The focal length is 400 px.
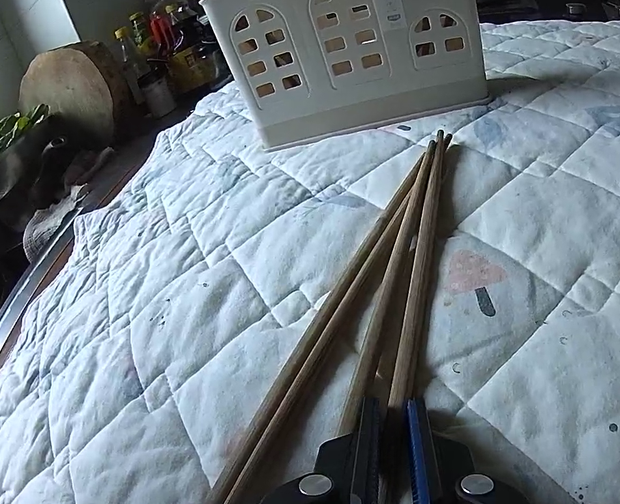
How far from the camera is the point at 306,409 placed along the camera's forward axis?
13.4cm

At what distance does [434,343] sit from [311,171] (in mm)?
167

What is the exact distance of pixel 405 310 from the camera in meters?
0.146

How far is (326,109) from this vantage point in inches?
11.67

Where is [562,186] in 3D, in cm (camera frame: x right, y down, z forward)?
(12.6, -3.8, 17.5)

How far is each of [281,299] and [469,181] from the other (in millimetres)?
116

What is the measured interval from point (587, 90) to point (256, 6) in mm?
263

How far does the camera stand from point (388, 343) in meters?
0.141

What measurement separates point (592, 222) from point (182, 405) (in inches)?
7.91

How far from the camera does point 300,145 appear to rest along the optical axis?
0.317 m

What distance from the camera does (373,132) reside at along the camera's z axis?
0.288 metres

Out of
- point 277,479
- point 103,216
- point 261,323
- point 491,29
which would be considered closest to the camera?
point 277,479

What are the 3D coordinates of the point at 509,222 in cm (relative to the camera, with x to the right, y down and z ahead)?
(9.0, -1.6, 16.8)

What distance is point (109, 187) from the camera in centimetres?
57.2

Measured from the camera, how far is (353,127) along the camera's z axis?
0.302 metres

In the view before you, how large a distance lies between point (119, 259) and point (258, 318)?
177mm

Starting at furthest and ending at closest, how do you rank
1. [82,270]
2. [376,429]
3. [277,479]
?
[82,270] > [277,479] > [376,429]

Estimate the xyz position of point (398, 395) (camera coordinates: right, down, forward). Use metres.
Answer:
(0.027, 0.046, 0.120)

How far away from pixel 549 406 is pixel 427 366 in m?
0.044

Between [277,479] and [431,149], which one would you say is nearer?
[277,479]

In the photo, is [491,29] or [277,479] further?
[491,29]

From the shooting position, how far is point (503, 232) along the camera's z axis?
0.540 feet
